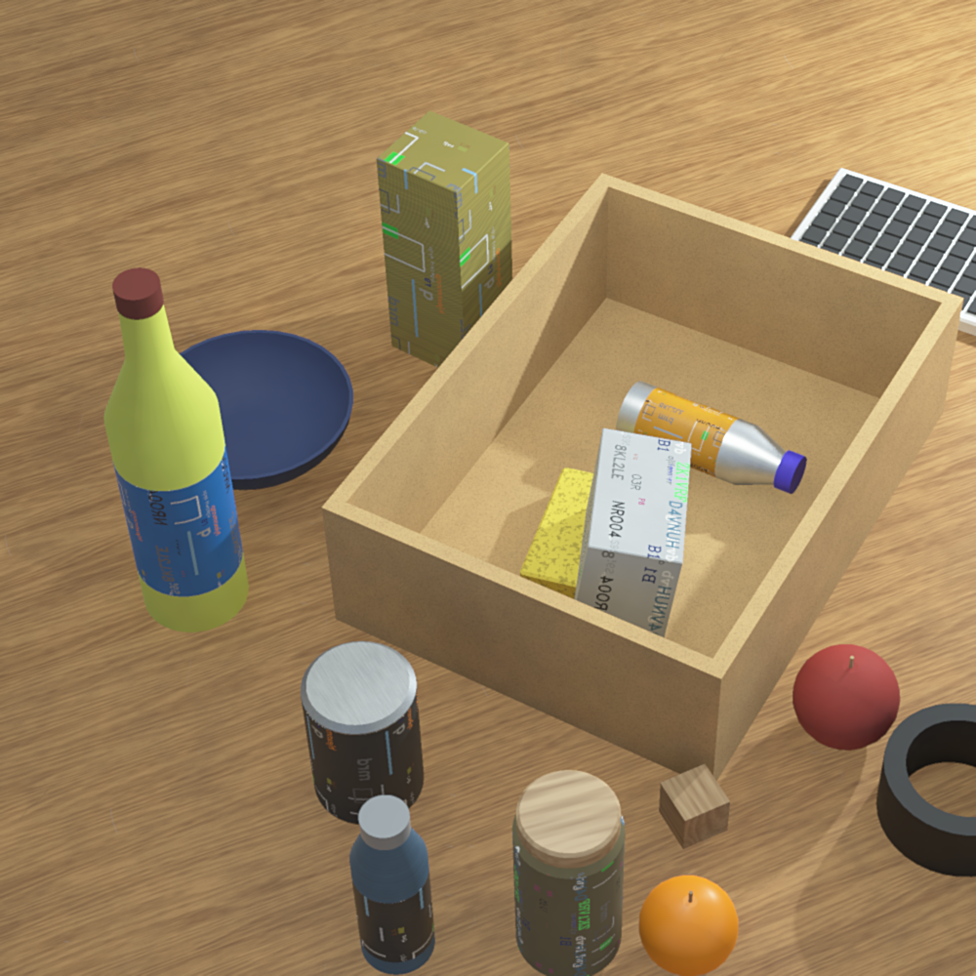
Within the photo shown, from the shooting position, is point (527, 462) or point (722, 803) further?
point (527, 462)

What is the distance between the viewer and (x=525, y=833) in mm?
1284

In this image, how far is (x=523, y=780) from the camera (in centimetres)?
148.0

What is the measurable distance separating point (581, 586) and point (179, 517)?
275mm

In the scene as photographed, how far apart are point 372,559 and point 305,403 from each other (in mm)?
250

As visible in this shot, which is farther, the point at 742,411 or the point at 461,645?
the point at 742,411

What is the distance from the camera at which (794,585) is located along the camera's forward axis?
1.468m

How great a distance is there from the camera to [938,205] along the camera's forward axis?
1.839 metres

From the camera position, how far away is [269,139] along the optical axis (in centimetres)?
195.0

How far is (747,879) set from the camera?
1.423 meters

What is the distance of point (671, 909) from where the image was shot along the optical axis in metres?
1.346

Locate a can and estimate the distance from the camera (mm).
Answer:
[362,727], 1379 mm

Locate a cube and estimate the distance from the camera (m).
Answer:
(694, 806), 1.422 m

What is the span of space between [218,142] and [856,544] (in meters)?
0.708

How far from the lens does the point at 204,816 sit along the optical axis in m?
1.468

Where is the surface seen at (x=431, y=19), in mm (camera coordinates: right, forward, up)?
(-53, 2064, 439)

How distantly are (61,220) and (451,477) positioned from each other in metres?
0.471

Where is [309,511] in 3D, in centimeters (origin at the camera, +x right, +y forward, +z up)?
(-13.3, 164.9, -1.8)

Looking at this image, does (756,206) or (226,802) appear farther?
(756,206)
